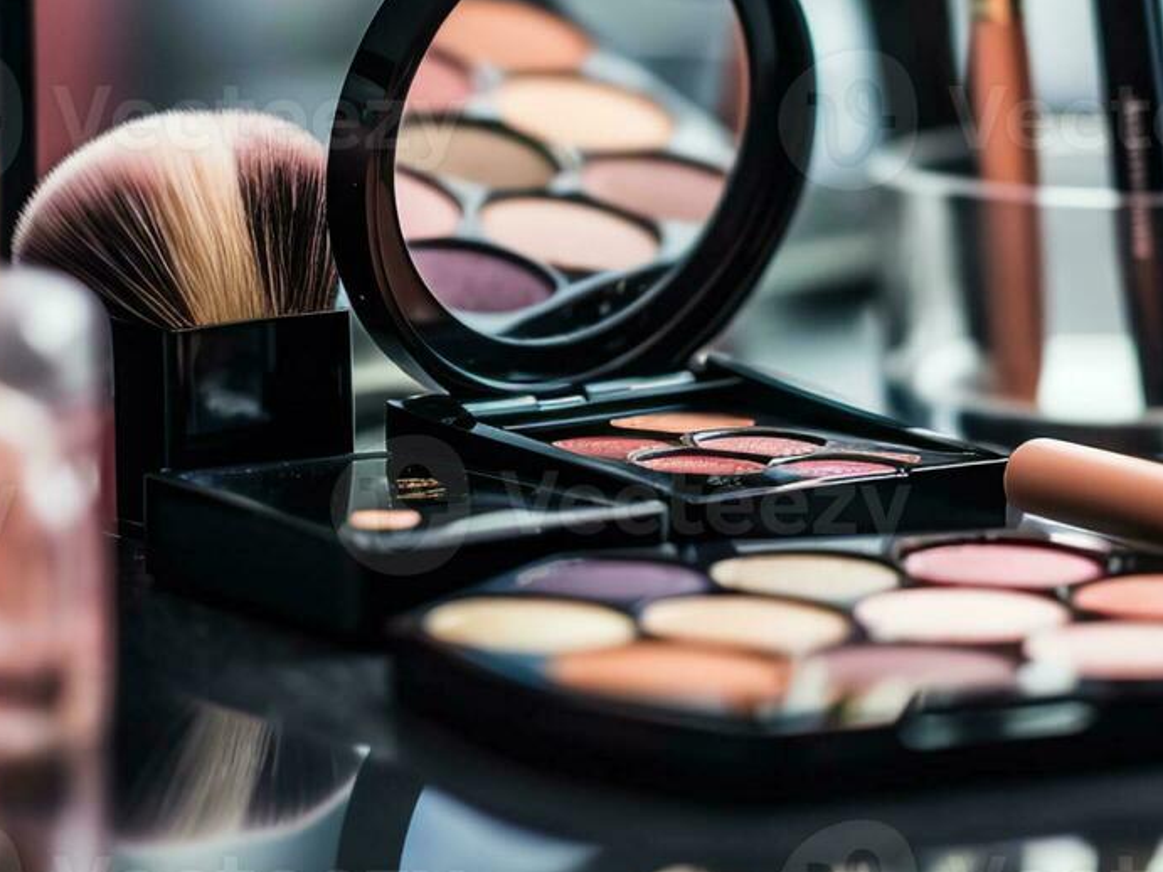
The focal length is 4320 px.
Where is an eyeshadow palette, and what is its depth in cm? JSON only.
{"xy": [870, 664], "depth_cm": 57.8}
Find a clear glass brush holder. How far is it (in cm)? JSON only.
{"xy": [1091, 298], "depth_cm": 76.1}
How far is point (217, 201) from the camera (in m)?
0.658
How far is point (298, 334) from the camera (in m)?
0.667
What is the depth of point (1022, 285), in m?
0.767
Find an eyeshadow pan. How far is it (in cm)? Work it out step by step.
Pixel: (675, 675)
Opposite edges: (549, 669), (791, 680)
Span in pixels = √((791 - 549)² + (680 - 669)²) = 242 px
Physical span ≈ 3.2 cm
Distance from the camera = focal length · physical span / span in pixels = 4320 · 3.2 / 242 = 57.1 cm
